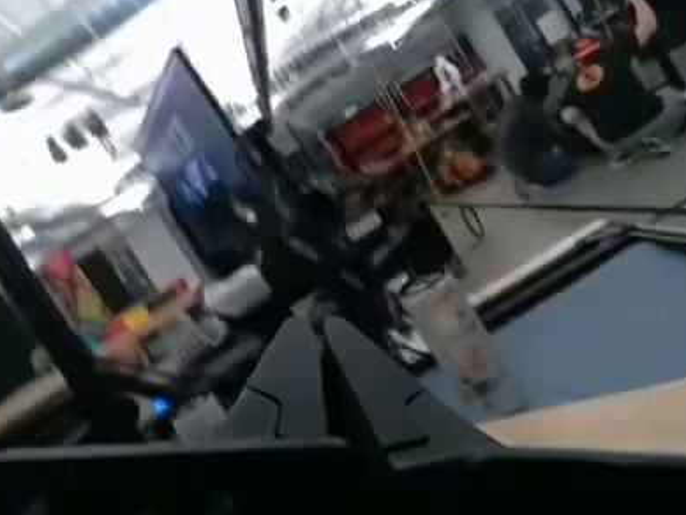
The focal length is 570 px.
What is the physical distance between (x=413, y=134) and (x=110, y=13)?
91.00 inches

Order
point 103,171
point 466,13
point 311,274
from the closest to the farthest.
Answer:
1. point 311,274
2. point 103,171
3. point 466,13

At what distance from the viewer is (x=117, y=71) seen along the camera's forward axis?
3574mm

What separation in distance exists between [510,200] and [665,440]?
396.9 centimetres

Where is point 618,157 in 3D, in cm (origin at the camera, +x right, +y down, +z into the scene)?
(180.7, -66.5, 404.2)

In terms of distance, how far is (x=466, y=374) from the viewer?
0.580 meters

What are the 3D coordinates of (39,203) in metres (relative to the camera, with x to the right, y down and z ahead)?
(-2.021, -0.358, 3.572)

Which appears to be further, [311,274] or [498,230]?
[498,230]

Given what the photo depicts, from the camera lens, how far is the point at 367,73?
4323mm

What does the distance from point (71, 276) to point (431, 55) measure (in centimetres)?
308.6

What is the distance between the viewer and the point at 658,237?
719 millimetres

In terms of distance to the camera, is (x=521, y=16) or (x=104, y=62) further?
(x=521, y=16)

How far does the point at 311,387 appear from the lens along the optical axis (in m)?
0.075

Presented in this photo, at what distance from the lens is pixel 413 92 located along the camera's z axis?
14.400ft

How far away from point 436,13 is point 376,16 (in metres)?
0.447

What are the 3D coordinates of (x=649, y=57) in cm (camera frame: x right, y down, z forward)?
(202.2, -133.6, 405.6)

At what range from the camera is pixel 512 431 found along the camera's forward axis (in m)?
0.475

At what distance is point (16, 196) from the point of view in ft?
11.507

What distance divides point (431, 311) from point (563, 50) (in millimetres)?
4146

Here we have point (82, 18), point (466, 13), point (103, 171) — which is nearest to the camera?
point (82, 18)

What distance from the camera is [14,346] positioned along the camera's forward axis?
7.406ft

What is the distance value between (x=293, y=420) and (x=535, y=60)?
15.804 feet

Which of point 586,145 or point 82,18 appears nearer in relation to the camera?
point 82,18
